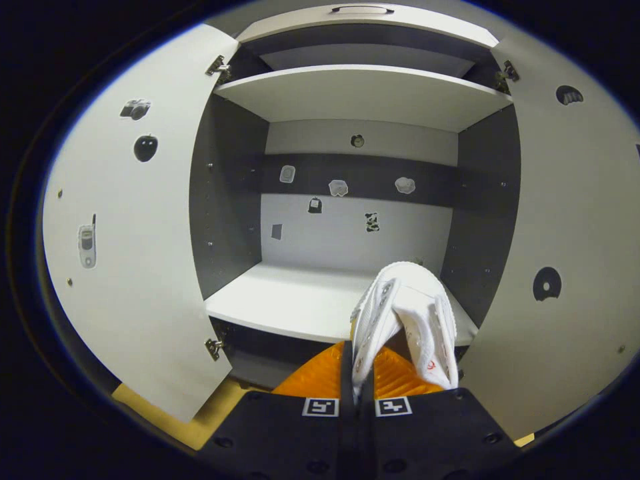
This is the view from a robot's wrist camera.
If you stretched a string from point (331, 405) straight to point (179, 299), how long would it be? Answer: 306 mm
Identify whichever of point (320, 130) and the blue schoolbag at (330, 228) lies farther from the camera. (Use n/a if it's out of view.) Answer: n/a
